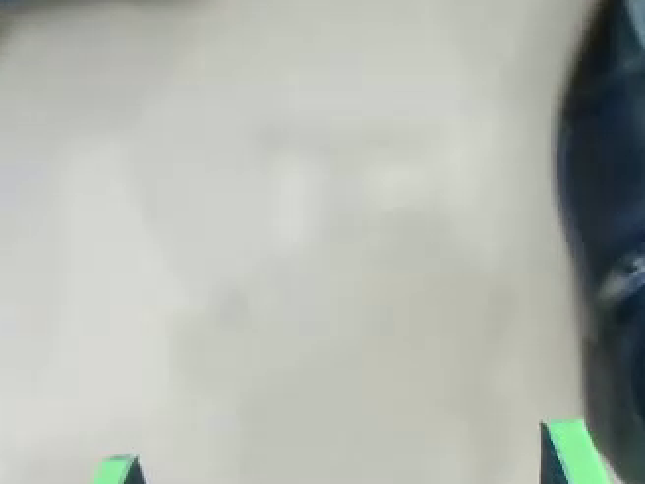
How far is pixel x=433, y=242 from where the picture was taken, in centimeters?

34.8 centimeters.

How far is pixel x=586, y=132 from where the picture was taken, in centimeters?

31.9 centimeters.

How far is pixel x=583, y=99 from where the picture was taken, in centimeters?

32.2 centimeters.

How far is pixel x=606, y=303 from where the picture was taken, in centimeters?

30.0 centimeters.

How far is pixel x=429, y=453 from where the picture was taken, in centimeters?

35.5 centimeters.

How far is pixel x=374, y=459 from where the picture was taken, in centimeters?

35.5 centimeters.

